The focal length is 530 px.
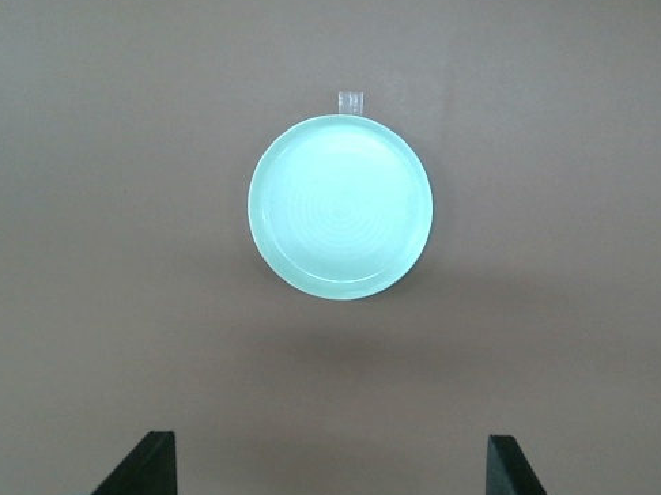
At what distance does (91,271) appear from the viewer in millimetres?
586

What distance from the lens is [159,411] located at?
1.976ft

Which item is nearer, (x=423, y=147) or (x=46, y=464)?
(x=423, y=147)

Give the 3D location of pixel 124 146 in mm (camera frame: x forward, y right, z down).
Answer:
(560, -213, -105)

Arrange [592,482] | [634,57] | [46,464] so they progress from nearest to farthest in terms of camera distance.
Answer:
1. [634,57]
2. [592,482]
3. [46,464]

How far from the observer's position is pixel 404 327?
0.554 m

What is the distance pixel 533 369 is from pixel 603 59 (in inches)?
12.58

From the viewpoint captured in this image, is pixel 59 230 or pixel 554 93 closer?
pixel 554 93

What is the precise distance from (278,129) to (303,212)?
8.8cm

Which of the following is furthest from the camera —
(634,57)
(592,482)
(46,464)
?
(46,464)

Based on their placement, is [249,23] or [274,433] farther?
[274,433]

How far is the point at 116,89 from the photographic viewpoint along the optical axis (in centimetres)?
55.1

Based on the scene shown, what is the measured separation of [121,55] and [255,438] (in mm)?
430

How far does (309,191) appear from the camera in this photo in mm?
541

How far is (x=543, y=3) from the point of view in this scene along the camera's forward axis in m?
0.489

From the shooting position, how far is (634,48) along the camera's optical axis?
1.589 ft

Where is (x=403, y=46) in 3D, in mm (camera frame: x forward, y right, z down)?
(511, 72, -196)

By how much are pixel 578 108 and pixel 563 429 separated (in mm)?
337

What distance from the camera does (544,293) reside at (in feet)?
1.741

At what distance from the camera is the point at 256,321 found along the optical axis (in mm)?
573

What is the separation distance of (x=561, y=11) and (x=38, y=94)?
531 millimetres

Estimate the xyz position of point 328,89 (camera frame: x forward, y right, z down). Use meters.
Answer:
(0.526, -0.001, -0.158)

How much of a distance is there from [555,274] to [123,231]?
45.6 cm
